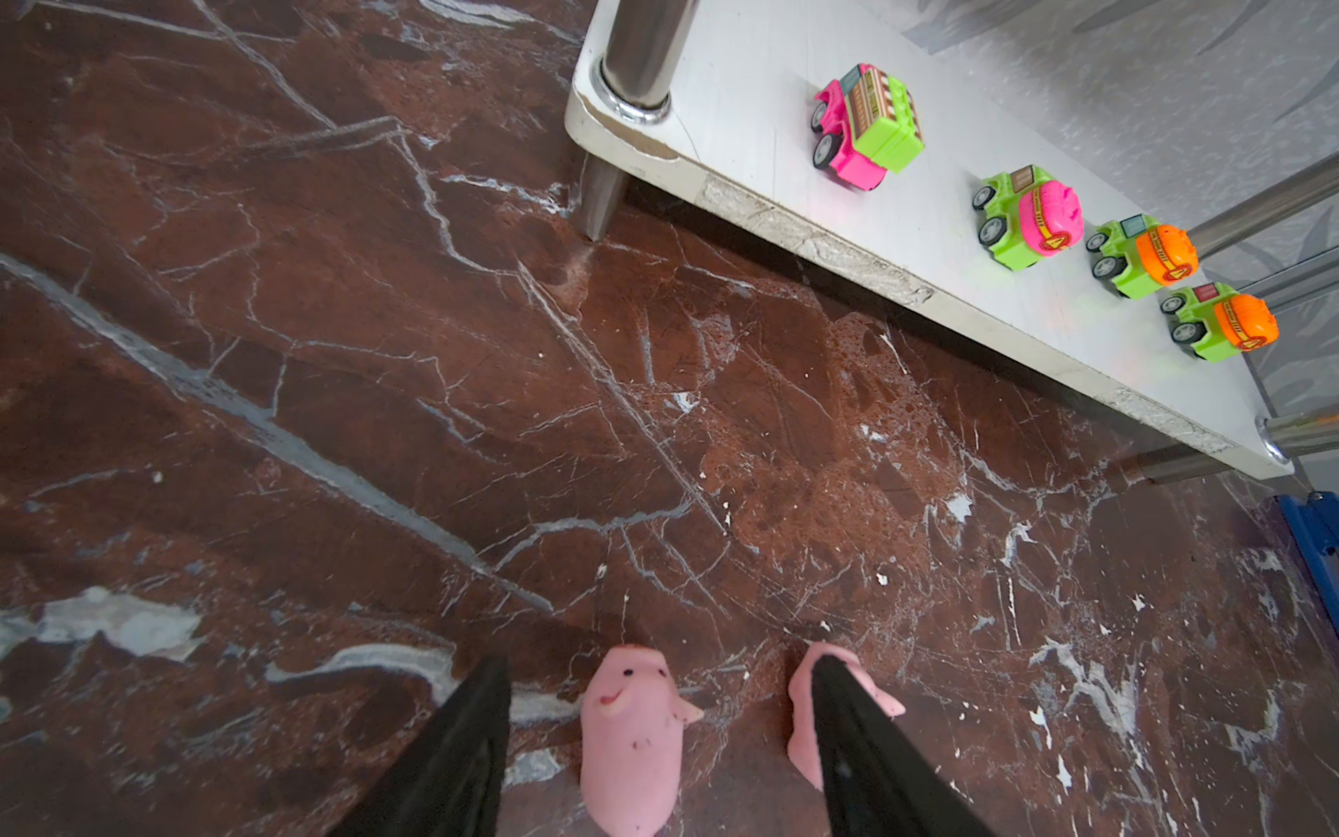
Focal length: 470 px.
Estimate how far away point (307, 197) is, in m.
0.178
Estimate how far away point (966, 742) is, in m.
0.212
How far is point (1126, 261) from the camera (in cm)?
27.7
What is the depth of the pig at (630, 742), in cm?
14.0
